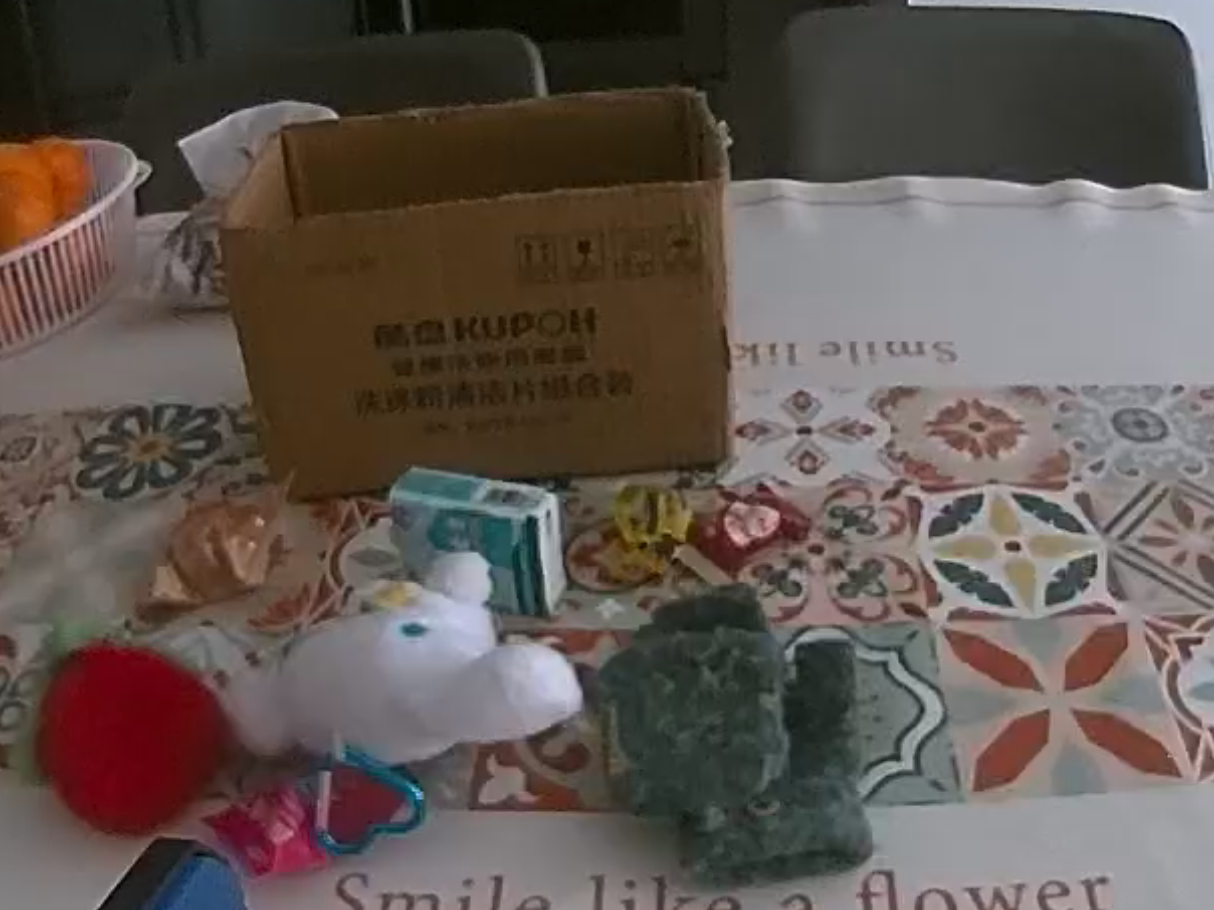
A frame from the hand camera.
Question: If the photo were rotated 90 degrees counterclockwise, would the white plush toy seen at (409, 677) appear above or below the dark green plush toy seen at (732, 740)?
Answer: below

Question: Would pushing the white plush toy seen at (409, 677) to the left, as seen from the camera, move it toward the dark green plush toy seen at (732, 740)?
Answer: no

